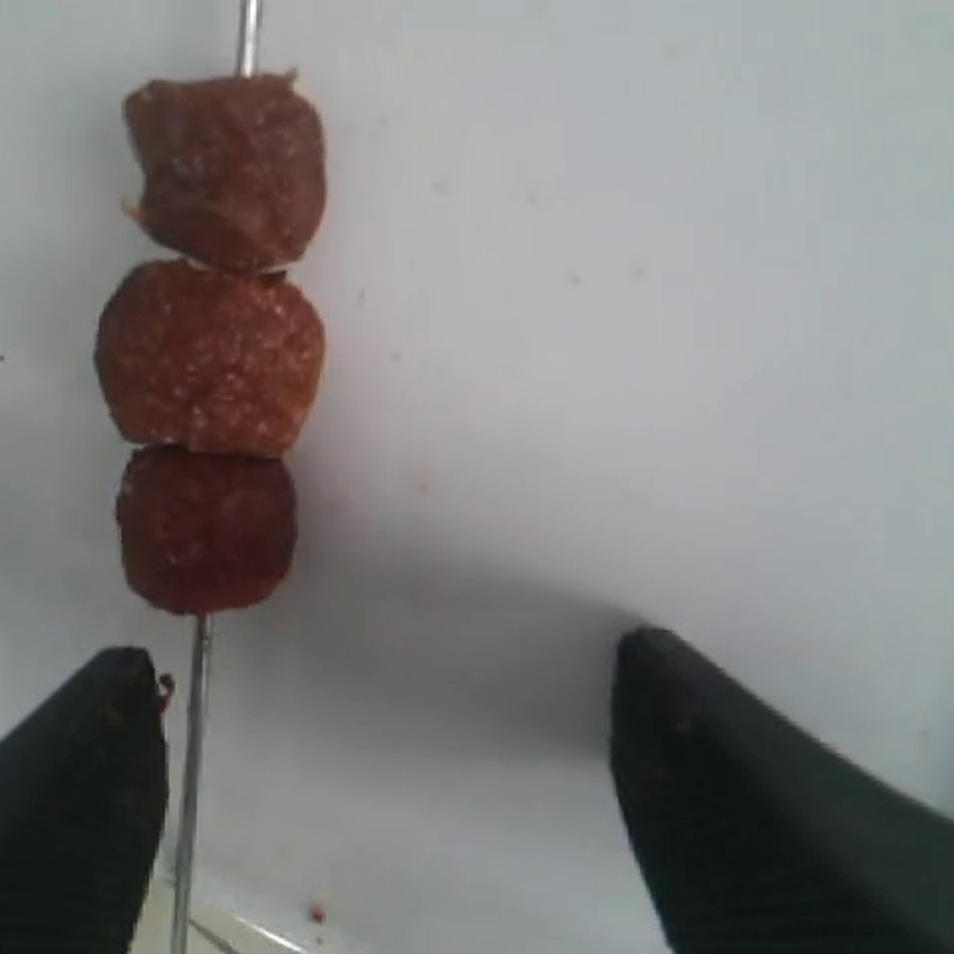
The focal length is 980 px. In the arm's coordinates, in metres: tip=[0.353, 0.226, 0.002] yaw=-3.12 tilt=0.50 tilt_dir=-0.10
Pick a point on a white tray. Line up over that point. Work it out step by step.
White tray: pixel (656, 269)
Where the gripper would land: (445, 648)
Error right in the picture ~ 0.022 m
Error up in the picture ~ 0.055 m
Picture right, in the arm's axes = (cos(yaw), sin(yaw)) = (cos(-3.12), sin(-3.12)) = (-1.000, -0.022)
Picture up, in the arm's axes = (-sin(yaw), cos(yaw)) = (0.022, -1.000)
Move = error right * picture right + error up * picture up = 0.022 * (-1.000, -0.022) + 0.055 * (0.022, -1.000) = (-0.021, -0.055) m
New position = tip + move = (0.353, 0.226) + (-0.021, -0.055) = (0.332, 0.171) m
Distance to move = sqrt((-0.021)**2 + (-0.055)**2) = 0.059 m
Lined up to begin with (within 0.02 m)? 0.059 >= 0.02, so no
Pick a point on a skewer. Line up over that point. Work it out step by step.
Skewer: pixel (197, 696)
Where the gripper would land: (445, 648)
Error right in the picture ~ -0.041 m
Error up in the picture ~ -0.019 m
Picture right, in the arm's axes = (cos(yaw), sin(yaw)) = (cos(-3.12), sin(-3.12)) = (-1.000, -0.022)
Picture up, in the arm's axes = (-sin(yaw), cos(yaw)) = (0.022, -1.000)
Move = error right * picture right + error up * picture up = -0.041 * (-1.000, -0.022) + (-0.019) * (0.022, -1.000) = (0.041, 0.020) m
New position = tip + move = (0.353, 0.226) + (0.041, 0.020) = (0.394, 0.246) m
Distance to move = sqrt(0.041**2 + 0.020**2) = 0.046 m
Lined up to begin with (within 0.02 m)? 0.046 >= 0.02, so no
